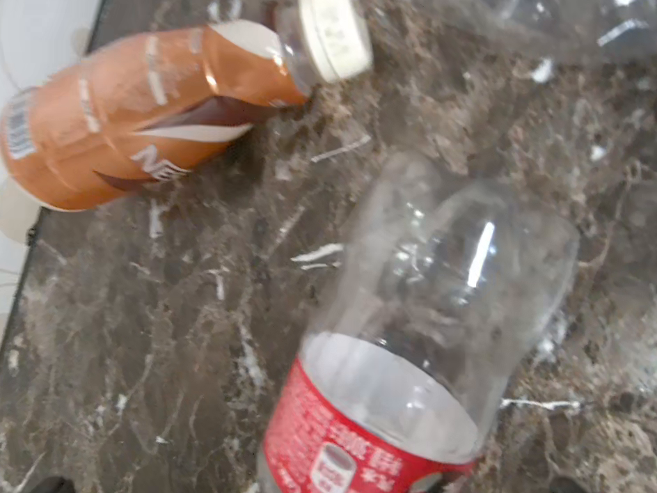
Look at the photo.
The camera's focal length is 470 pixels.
For an observer opposite the camera and looking at it, does the brown-labelled bottle near (138, 121) appear to the right of the red-labelled bottle near (399, 396)? Yes.
If the photo were a map with north at the top, would the red-labelled bottle near (399, 396) be south of the brown-labelled bottle near (138, 121)? Yes.
After a left-right flip of the picture, where would the brown-labelled bottle near (138, 121) sit relative to the red-labelled bottle near (399, 396): left or right? Right.
Which wording, closer to or farther from, turns 'the brown-labelled bottle near (138, 121) is ___ the lens than the red-labelled bottle near (399, 396)' into an incorrect statement? Closer to.
If a portrait-mode effect kept the foreground crisp and blurred the background, which of the red-labelled bottle near (399, 396) or the brown-labelled bottle near (138, 121) would end up blurrier? The brown-labelled bottle.
Were the photo printed and hung upside down on a wall, which of the red-labelled bottle near (399, 396) or the brown-labelled bottle near (138, 121) would be seen nearer the ceiling? The red-labelled bottle.
